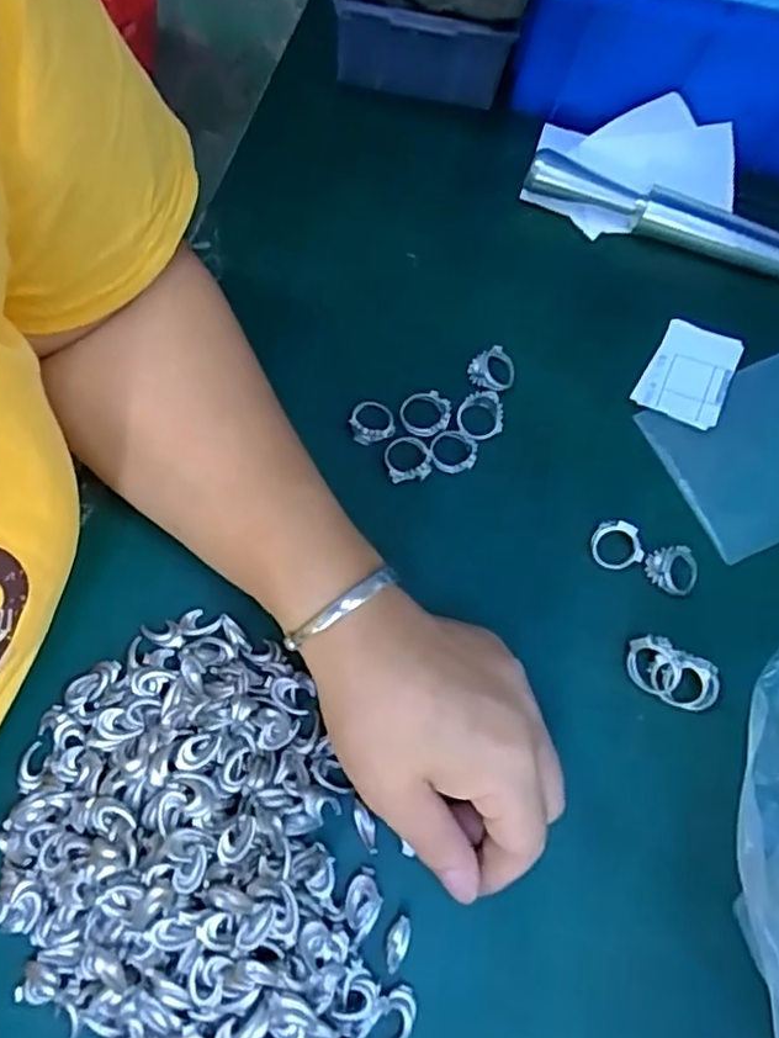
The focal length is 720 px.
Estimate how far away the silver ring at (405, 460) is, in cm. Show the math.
Edge pixels: (383, 460), (431, 460)
Real size ≈ 2.3 cm
Size in pixels = 431 - 383 = 48 px
Depth = focal length · real size / size in pixels = 720 · 2.3 / 48 = 34.5 cm
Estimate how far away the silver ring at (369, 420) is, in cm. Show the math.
Edge pixels: (347, 423), (396, 423)
Real size ≈ 2.3 cm
Size in pixels = 396 - 347 = 49 px
Depth = focal length · real size / size in pixels = 720 · 2.3 / 49 = 33.8 cm
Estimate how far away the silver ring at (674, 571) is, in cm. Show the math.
Edge pixels: (643, 570), (698, 570)
Real size ≈ 2.4 cm
Size in pixels = 698 - 643 = 55 px
Depth = focal length · real size / size in pixels = 720 · 2.4 / 55 = 31.4 cm
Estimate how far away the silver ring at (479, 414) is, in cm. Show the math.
Edge pixels: (479, 391), (479, 443)
Real size ≈ 2.5 cm
Size in pixels = 443 - 391 = 52 px
Depth = focal length · real size / size in pixels = 720 · 2.5 / 52 = 34.6 cm
